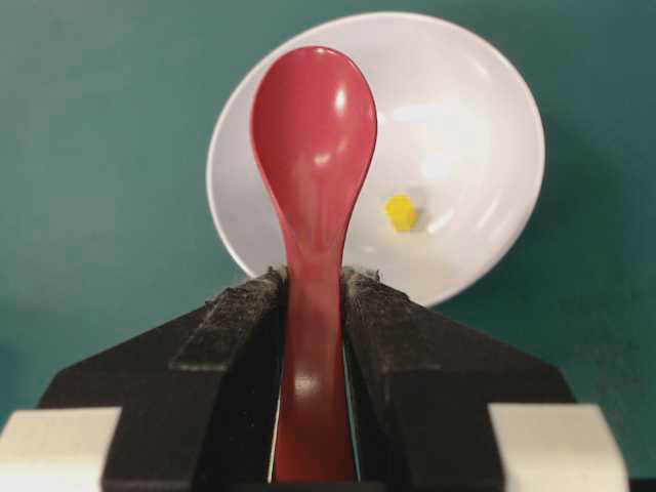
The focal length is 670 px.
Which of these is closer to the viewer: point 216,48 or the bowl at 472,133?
the bowl at 472,133

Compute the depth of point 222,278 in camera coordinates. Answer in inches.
about 14.5 inches

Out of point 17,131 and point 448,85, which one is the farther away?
point 17,131

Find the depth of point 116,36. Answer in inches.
about 17.9 inches

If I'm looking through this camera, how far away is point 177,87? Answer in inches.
about 16.8 inches

